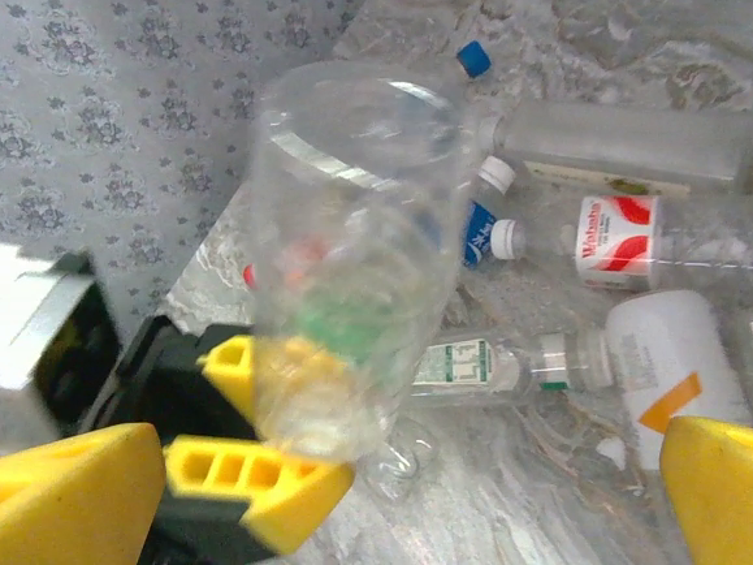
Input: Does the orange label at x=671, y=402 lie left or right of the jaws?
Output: right
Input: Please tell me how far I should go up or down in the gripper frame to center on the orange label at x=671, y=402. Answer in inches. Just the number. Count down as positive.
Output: 5.0
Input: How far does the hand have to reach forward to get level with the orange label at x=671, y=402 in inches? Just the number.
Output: 6.1
